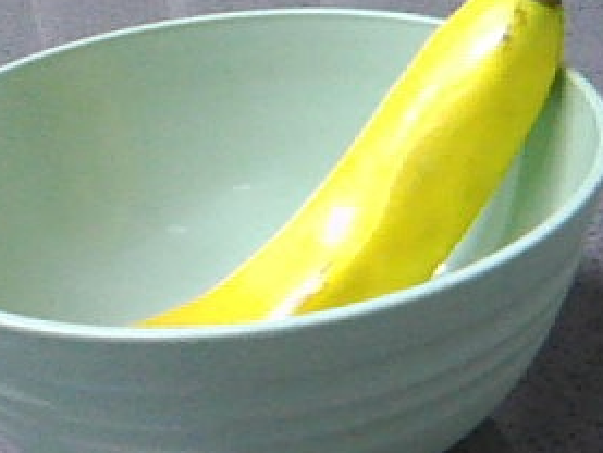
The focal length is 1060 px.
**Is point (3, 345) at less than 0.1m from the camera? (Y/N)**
N.

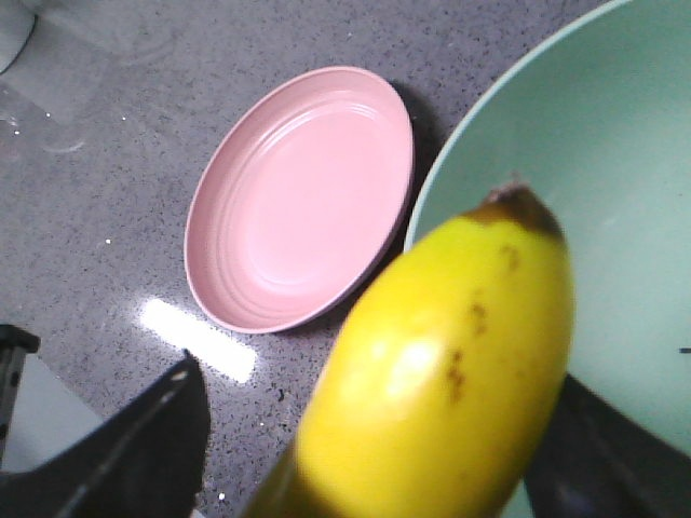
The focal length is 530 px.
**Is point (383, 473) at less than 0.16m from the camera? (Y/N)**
Y.

